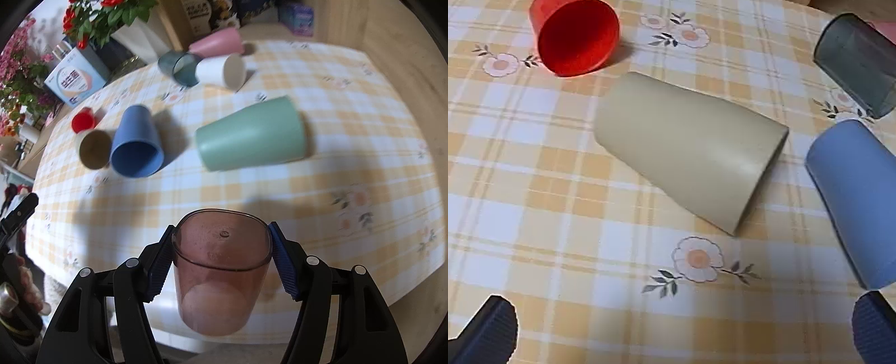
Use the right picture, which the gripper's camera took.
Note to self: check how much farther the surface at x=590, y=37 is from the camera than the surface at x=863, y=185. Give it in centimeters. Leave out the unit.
8.1

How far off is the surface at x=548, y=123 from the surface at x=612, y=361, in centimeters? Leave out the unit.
17.0

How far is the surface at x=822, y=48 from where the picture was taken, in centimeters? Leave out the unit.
38.3

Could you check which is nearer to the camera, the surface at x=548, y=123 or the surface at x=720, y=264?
surface at x=720, y=264

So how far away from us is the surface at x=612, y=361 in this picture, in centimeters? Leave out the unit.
20.4

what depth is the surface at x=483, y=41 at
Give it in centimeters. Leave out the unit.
32.7

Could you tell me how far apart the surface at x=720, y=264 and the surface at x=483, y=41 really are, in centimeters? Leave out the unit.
27.4

